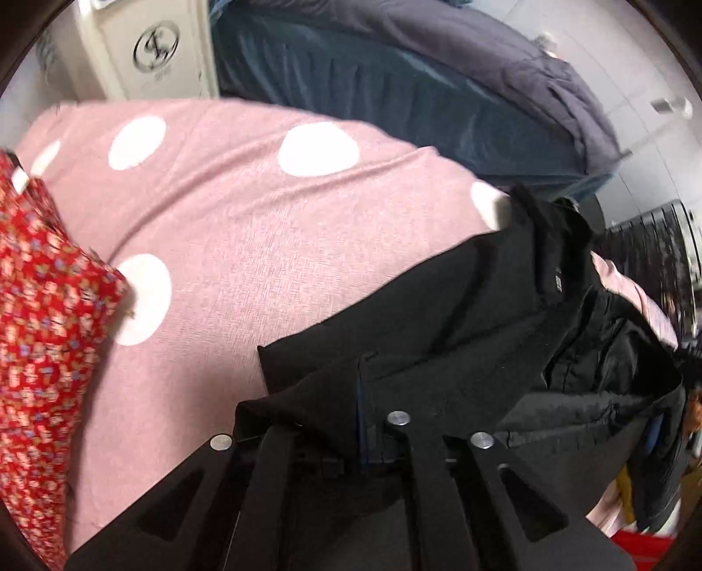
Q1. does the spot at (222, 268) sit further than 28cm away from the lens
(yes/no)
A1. no

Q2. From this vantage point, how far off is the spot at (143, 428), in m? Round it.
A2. 0.14m

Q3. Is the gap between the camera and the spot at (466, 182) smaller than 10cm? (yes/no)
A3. no

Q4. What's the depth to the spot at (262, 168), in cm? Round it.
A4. 21cm

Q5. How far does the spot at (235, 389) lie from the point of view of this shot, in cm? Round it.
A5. 16cm

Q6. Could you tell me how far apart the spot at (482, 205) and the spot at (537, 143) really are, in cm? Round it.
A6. 49cm

